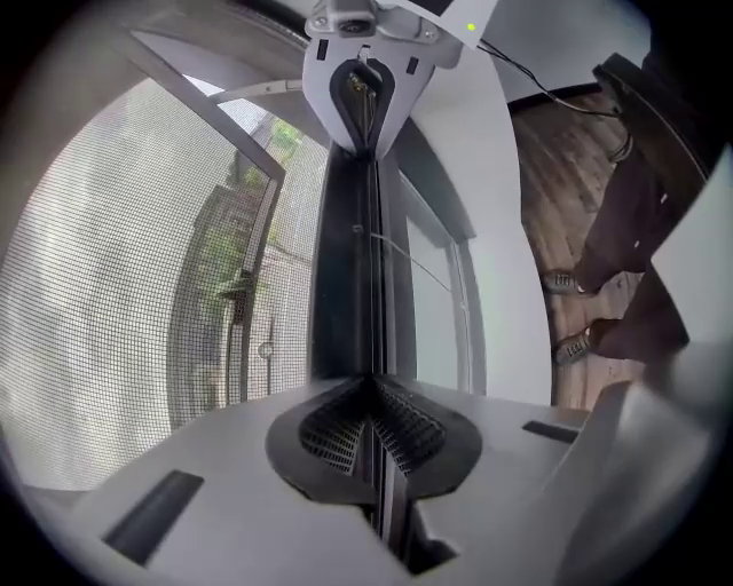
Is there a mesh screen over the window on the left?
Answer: Yes, there's a mesh screen.
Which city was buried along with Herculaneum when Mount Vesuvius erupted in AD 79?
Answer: Pompeii was buried in the same eruption.
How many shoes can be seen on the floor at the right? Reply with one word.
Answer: Two
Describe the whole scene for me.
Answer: A wide, fisheye view looks along a dark window frame, with pale gripper parts at the top and bottom of the picture. On the left, a mesh screen covers an open window with greenery outside. On the right, part of a person in dark trousers is visible above a wooden floor.
Under 60 mm from the camera, the screen bar near (345, 256)? Answer yes or no.
Answer: No
